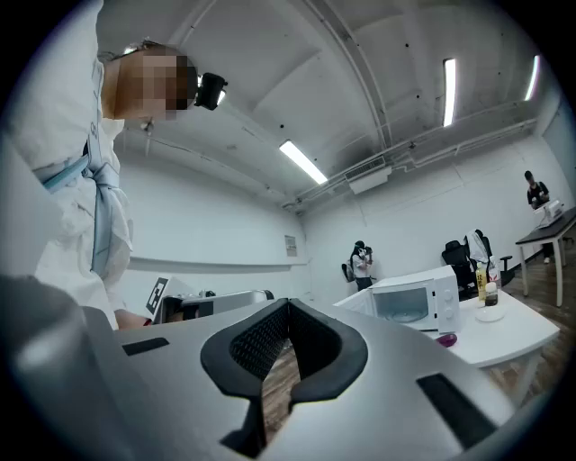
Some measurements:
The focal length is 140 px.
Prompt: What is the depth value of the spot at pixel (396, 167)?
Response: 213.1 cm

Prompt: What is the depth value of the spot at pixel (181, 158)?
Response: 164.2 cm

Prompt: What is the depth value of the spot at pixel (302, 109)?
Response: 154.8 cm

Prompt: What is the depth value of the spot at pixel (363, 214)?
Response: 286.1 cm

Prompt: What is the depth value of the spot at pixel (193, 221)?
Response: 174.8 cm

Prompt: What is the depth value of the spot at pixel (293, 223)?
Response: 355.9 cm

